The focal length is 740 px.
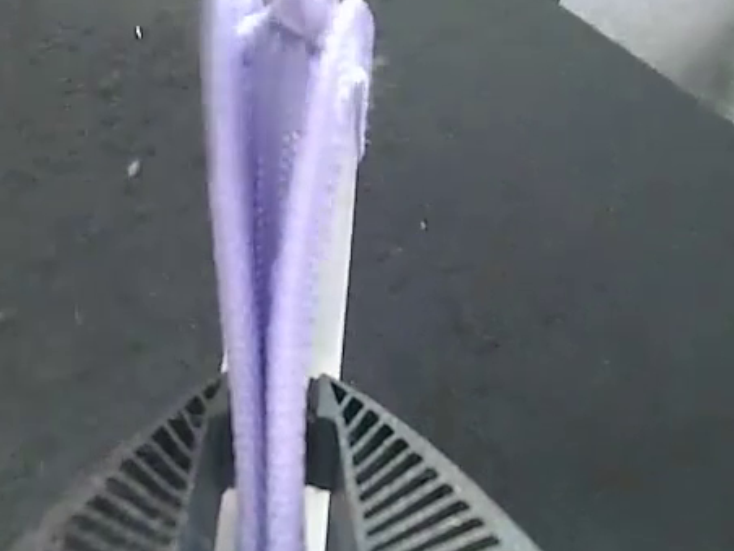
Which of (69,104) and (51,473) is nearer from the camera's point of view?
(51,473)

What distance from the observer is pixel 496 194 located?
369 mm

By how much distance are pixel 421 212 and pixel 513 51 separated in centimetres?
13.8

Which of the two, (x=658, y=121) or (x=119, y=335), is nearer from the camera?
(x=119, y=335)

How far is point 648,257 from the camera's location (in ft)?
1.192

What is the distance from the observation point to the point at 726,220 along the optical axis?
0.386 meters

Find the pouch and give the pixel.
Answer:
[281, 221]

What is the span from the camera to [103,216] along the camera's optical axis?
32.1 cm

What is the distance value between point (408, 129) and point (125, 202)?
0.148 meters

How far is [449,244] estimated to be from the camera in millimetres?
346

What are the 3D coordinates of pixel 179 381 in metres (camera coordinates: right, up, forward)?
(-0.074, -0.042, 0.284)

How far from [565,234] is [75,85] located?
25.4cm

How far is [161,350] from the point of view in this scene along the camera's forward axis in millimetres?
291

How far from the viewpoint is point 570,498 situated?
0.949ft

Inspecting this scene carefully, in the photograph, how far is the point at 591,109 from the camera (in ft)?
1.358

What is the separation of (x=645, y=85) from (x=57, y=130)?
0.323 m

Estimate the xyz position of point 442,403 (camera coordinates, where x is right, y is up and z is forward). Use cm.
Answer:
(3.1, -5.2, 30.1)
